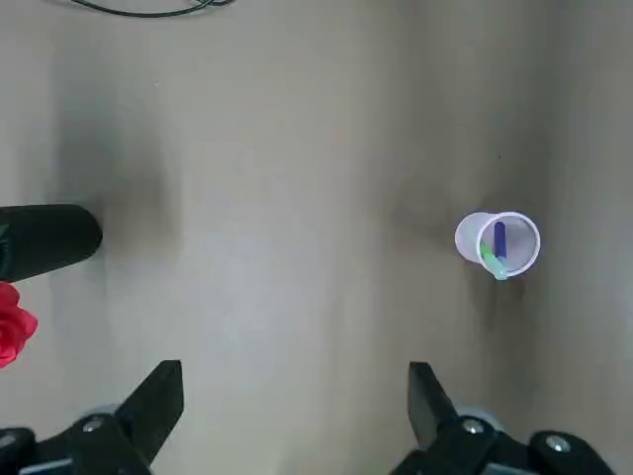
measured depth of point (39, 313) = 64.0cm.
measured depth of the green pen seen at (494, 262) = 53.1cm.
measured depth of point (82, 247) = 57.1cm.
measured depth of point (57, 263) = 52.2cm.
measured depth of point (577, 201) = 62.0cm.
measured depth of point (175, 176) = 61.2cm.
